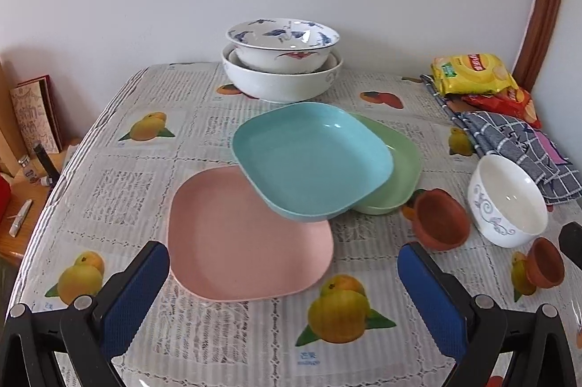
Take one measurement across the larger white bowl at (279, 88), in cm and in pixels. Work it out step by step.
Physical span ≈ 16.3 cm
Opposite edges: (225, 72), (335, 78)
Span in pixels = √((335 − 225)² + (78 − 72)²) = 110 px
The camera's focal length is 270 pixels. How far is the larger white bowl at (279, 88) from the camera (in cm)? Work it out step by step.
Depth = focal length × physical span ÷ span in pixels = 270 × 16.3 ÷ 110 = 40.0 cm
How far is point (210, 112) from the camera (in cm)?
39.7
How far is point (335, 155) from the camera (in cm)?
28.9
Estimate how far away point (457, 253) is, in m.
0.25
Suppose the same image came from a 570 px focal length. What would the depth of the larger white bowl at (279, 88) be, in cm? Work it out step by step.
Depth = focal length × physical span ÷ span in pixels = 570 × 16.3 ÷ 110 = 84.5 cm
